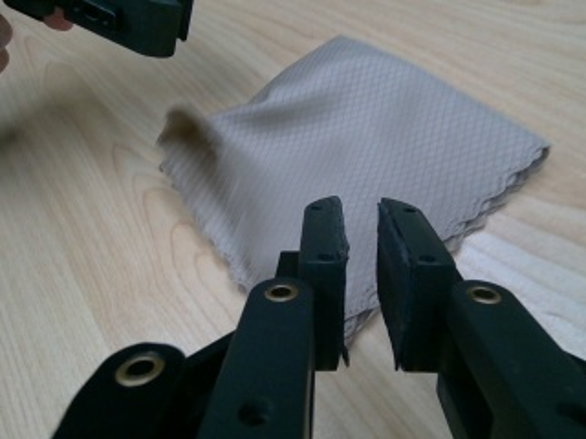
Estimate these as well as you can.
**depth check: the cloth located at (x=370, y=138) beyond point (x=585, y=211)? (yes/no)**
yes

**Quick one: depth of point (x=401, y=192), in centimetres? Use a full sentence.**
Relative to the camera, point (x=401, y=192) sits at a depth of 15.7 centimetres.

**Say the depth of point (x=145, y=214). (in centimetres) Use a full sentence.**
Relative to the camera, point (x=145, y=214) sits at a depth of 19.0 centimetres.

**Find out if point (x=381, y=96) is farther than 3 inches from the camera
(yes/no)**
yes

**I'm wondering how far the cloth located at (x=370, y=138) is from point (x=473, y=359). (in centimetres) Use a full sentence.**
The segment joining point (x=473, y=359) and the cloth located at (x=370, y=138) has a length of 13.0 centimetres.

